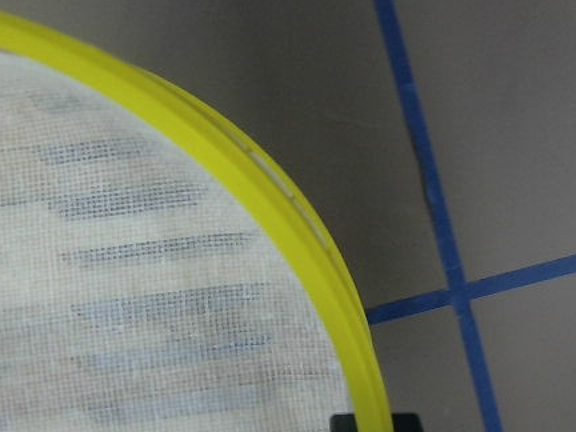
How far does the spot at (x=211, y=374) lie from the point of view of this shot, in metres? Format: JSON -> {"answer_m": 0.170}
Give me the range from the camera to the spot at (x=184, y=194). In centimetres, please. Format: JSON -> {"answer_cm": 16.0}
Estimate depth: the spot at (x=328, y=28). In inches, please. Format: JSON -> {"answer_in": 12.9}
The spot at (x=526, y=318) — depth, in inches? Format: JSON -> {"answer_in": 13.3}
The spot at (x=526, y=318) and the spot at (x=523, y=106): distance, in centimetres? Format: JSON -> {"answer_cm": 11.8}
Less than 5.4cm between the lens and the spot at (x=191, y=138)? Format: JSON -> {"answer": false}
